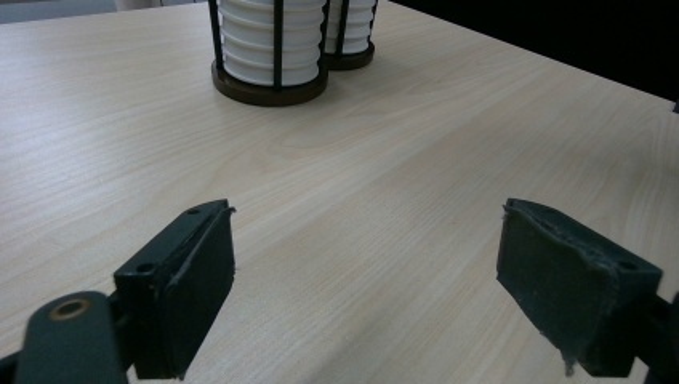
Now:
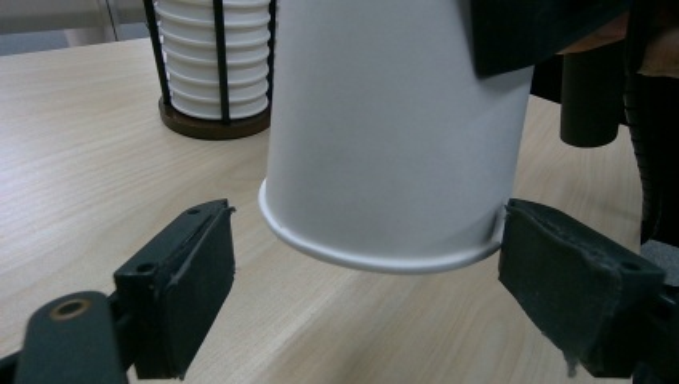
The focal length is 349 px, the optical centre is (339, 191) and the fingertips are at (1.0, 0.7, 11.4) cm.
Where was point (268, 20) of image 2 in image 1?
out of view
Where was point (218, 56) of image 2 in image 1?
[275, 20]
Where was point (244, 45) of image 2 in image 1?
[299, 10]
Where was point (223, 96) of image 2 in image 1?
[276, 62]
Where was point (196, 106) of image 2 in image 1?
[248, 71]
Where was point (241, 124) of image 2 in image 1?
[292, 91]
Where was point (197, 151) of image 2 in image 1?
[249, 116]
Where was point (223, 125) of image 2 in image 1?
[274, 92]
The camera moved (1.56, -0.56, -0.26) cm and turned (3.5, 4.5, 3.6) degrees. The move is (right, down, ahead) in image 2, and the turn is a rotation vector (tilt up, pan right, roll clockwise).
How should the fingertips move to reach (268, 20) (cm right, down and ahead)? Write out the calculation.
Same point in image 1: out of view, so can't triangulate
Depth ≈ 27.9 cm
Right of the camera ≈ -5.8 cm
Down from the camera ≈ -13.9 cm
Offset = (right, down, depth) - fingertips = (-5.8, -13.9, 27.9) - (1.0, 0.7, 11.4) = (-6.8, -14.6, 16.5) cm
Between the fingers? no
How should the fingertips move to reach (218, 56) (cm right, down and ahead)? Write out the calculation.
Same point in image 1: (275, 20)
Lens distortion: small
With the camera's turn undone = (275, 20) rotated by (-3.5, -4.5, -3.6) degrees = (238, 48)
Disparity in x = 238 - 218 = 20 px
Pixels from centre = 238 - 339 = -101 px
Depth = (focal length × move right - pixels from centre × move ahead) / disparity = (349 × 1.56 - (-101) × (-0.26)) / 20 = (544.44 - 26.26) / 20 = 518.18 / 20 = 25.9 cm
Right of the camera = (x - centre x) × depth / focal length = (218 - 339) × 25.9 / 349 = -9.0 cm
Down from the camera = (y - centre y) × depth / focal length = (56 - 191) × 25.9 / 349 = -10.0 cm
Offset = (right, down, depth) - fingertips = (-9.0, -10.0, 25.9) - (1.0, 0.7, 11.4) = (-10.0, -10.7, 14.5) cm
Between the fingers? no
